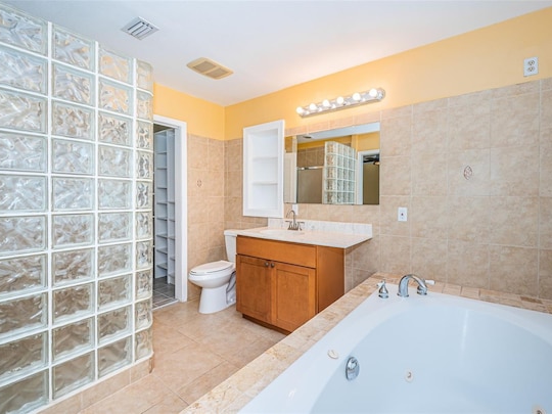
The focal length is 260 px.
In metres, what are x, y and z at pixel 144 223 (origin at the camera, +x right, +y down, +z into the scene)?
(-0.84, 0.10, 1.75)

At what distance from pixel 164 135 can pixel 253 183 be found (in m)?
1.60

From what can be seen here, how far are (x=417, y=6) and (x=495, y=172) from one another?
113 cm

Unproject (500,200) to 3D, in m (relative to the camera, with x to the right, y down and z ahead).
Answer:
(1.44, -0.04, 1.57)

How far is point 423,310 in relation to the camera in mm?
1437

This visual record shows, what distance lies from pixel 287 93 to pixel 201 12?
1183 mm

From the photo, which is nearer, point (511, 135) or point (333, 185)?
point (511, 135)

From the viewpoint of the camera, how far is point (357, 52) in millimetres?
2000

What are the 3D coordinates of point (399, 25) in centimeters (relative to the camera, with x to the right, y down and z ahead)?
(82, -120, 166)

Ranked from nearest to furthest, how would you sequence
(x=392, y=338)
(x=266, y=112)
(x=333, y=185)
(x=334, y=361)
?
(x=334, y=361), (x=392, y=338), (x=333, y=185), (x=266, y=112)

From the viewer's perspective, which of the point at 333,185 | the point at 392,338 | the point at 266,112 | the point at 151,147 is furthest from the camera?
the point at 266,112

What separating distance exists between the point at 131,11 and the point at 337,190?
192 centimetres

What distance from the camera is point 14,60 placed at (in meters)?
1.30

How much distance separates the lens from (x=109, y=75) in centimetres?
157

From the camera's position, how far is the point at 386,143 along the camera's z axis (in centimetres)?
204

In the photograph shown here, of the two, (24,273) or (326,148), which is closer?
(24,273)

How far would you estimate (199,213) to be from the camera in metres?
3.11

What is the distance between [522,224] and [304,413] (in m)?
1.70

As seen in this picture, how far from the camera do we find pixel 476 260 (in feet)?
5.45

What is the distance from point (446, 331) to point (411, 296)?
0.80ft

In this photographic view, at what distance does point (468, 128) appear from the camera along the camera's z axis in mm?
1679

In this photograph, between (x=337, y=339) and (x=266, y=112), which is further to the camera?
(x=266, y=112)

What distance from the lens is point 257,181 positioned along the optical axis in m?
3.01
